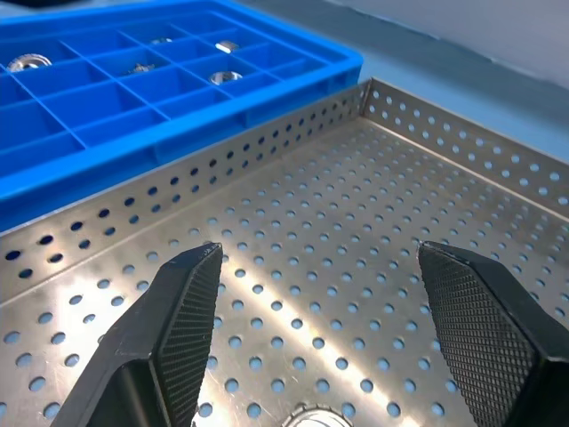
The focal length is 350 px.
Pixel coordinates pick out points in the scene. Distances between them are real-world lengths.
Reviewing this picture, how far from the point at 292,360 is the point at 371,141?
0.23 metres

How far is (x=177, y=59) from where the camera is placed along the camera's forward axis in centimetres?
39.0

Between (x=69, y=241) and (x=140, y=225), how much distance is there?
45 mm

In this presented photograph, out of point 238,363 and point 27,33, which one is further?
point 27,33

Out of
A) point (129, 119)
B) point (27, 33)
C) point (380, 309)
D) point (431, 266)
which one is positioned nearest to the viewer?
point (431, 266)

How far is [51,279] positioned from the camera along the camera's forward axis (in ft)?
0.68

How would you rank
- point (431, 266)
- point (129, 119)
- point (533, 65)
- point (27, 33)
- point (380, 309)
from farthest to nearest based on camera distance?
point (533, 65)
point (27, 33)
point (129, 119)
point (380, 309)
point (431, 266)

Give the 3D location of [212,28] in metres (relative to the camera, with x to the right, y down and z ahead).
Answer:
(-0.082, -0.232, 0.445)

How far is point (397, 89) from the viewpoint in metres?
0.34

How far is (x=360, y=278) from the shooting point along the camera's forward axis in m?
0.23

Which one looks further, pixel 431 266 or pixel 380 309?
pixel 380 309

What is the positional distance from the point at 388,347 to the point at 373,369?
0.054 feet

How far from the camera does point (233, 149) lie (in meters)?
0.26

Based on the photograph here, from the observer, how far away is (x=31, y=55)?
0.33 m

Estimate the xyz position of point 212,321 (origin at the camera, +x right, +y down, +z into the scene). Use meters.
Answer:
(-0.017, 0.028, 0.089)

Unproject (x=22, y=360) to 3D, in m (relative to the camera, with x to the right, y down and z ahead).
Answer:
(-0.128, 0.075, 0.175)

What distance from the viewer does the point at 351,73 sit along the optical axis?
0.34 meters

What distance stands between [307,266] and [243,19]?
0.33m

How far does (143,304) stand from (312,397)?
136 mm

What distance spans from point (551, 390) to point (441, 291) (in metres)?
0.03

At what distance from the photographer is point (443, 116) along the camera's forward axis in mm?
324

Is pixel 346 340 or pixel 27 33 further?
pixel 27 33

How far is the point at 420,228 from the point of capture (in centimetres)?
26.8
